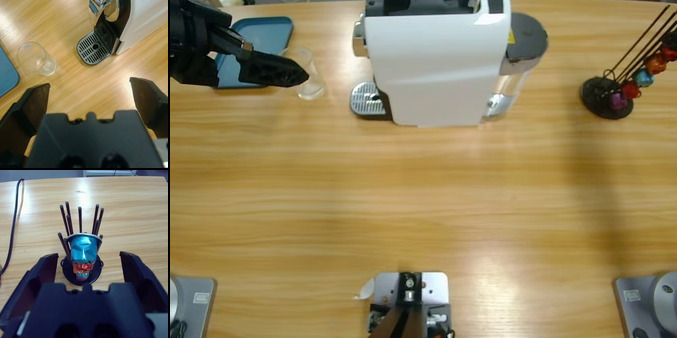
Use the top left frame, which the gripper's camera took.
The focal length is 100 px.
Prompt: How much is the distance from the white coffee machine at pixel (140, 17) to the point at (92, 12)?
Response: around 7.5 cm

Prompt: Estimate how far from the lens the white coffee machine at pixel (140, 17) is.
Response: around 16.0 cm

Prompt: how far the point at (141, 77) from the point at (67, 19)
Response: around 29.2 cm

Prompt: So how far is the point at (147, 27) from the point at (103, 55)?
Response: around 11.7 cm

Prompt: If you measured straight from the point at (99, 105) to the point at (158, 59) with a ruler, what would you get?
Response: around 22.7 cm

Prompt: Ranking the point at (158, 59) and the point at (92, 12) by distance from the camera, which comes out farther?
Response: the point at (158, 59)

